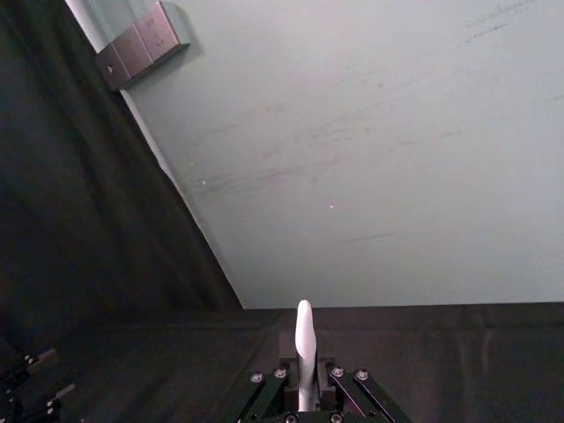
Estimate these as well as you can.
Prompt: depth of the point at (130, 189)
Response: 908 mm.

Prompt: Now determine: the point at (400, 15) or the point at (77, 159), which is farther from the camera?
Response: The point at (77, 159).

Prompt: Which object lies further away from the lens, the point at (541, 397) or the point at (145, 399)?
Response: The point at (145, 399).

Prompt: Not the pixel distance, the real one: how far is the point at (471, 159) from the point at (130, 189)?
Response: 790 mm.

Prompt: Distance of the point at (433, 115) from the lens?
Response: 609 mm.

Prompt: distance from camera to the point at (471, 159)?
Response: 614 mm.

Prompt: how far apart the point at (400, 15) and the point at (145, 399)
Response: 703 mm.

